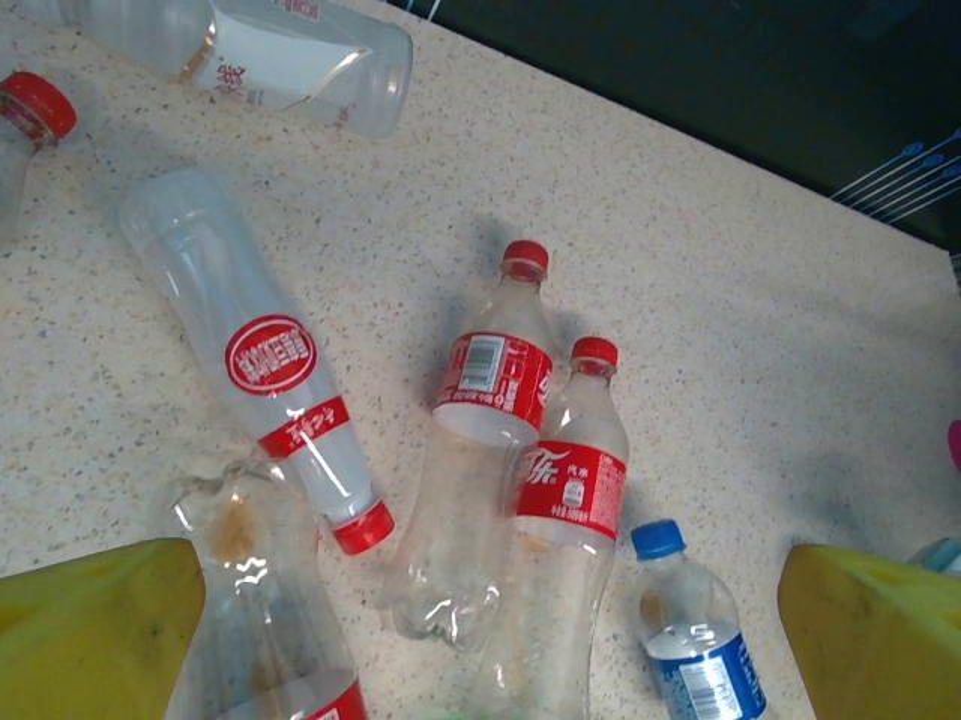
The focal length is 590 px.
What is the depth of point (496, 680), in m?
0.33
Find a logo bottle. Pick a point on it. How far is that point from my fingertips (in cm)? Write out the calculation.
Where the fingertips would meet: pixel (488, 573), depth ≈ 9.3 cm
Logo bottle: pixel (271, 360), depth ≈ 27.1 cm
Forward = object depth − fingertip depth = 27.1 − 9.3 = 17.8 cm
Right of the fingertips ≈ -9.8 cm
Down from the fingertips ≈ -3.3 cm
Straight-line distance = √(forward² + right² + down²) = √(17.8² + (-9.8)² + (-3.3)²) = 20.6 cm
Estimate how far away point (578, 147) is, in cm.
49.1
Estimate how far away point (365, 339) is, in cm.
35.2
